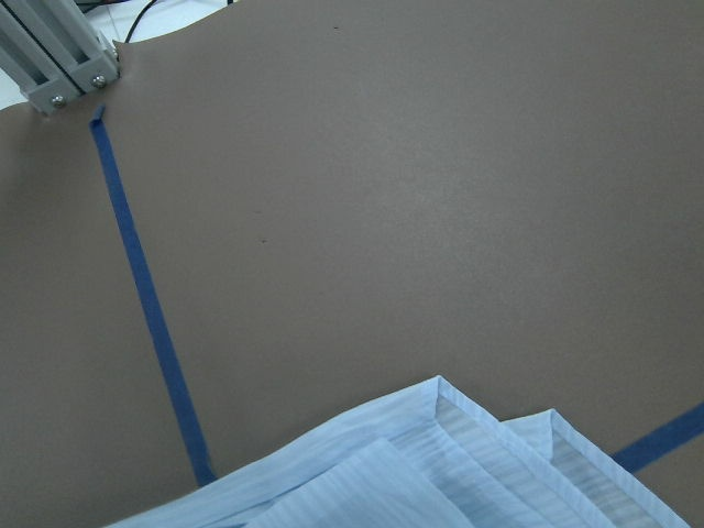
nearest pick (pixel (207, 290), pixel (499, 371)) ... Pixel (499, 371).
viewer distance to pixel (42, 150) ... 367 millimeters.
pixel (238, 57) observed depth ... 373 millimeters.
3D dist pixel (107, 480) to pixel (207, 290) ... 107 millimeters.
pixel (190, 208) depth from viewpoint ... 319 millimeters.
